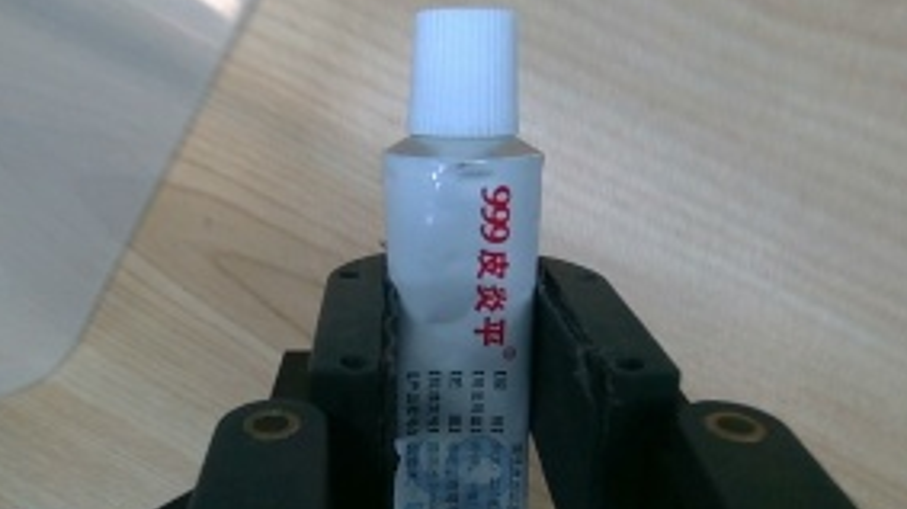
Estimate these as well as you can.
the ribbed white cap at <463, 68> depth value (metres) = 0.090
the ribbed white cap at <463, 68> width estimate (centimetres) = 1.4
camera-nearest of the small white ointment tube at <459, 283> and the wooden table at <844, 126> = small white ointment tube
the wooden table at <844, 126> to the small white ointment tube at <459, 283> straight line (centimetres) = 12.3
